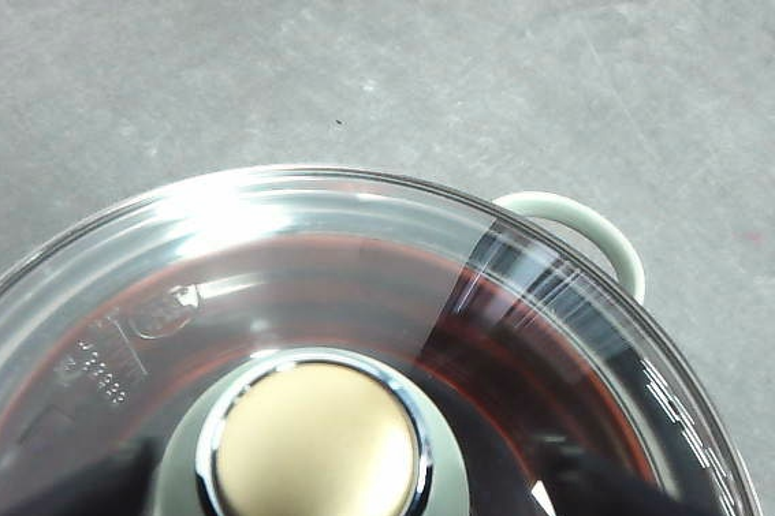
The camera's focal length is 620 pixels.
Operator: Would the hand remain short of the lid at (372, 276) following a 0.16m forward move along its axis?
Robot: no
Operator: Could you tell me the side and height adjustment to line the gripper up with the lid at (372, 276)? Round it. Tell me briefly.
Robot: 0.01m right and 0.01m up in the end effector's frame.
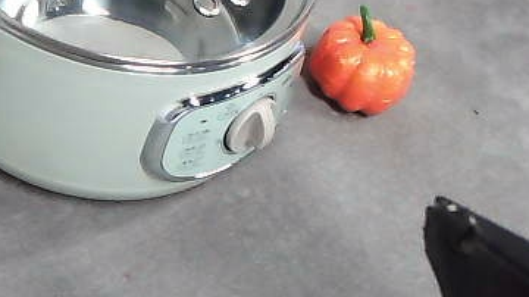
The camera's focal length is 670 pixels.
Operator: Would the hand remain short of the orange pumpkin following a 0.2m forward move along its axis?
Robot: yes
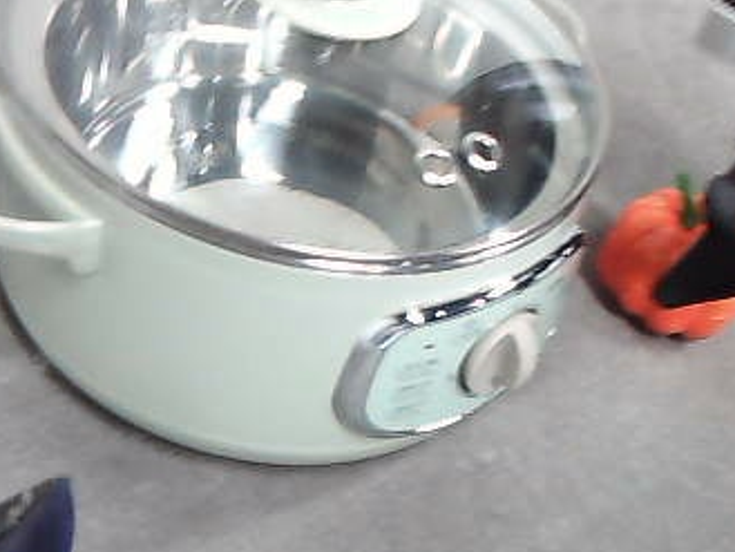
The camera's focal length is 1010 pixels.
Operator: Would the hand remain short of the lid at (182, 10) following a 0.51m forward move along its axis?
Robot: no
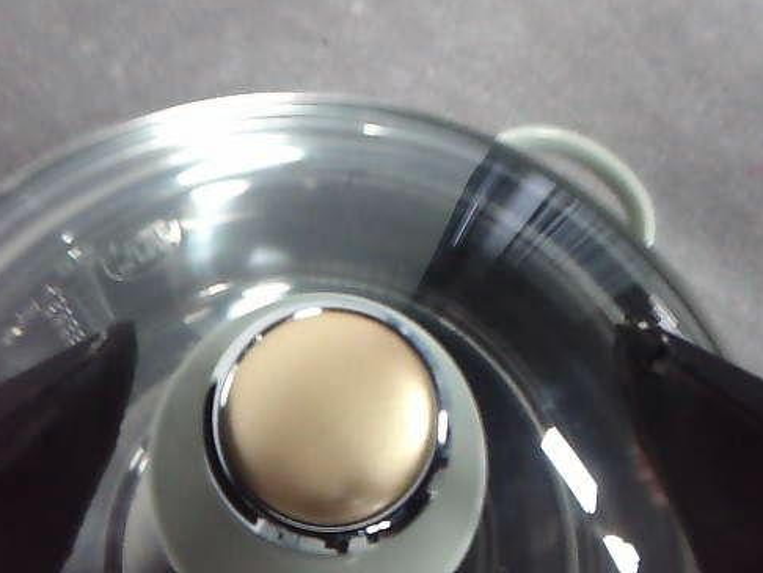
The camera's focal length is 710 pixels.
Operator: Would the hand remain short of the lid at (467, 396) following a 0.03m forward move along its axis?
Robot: no
